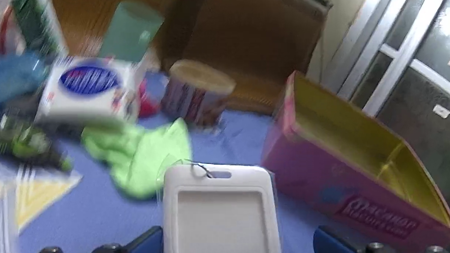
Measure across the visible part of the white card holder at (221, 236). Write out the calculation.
Actual size ≈ 6.1 cm
Opposite edges: (163, 241), (278, 229)
Apparent size = sqrt((278 - 163)^2 + (241 - 229)^2) = 116 px
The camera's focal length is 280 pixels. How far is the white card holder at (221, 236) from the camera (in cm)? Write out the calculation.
Distance = focal length * actual size / apparent size = 280 * 6.1 / 116 = 14.7 cm
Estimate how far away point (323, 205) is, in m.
0.29
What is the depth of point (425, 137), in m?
0.52
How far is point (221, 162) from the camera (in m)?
0.28
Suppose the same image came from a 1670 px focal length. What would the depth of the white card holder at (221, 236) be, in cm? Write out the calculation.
Distance = focal length * actual size / apparent size = 1670 * 6.1 / 116 = 87.8 cm
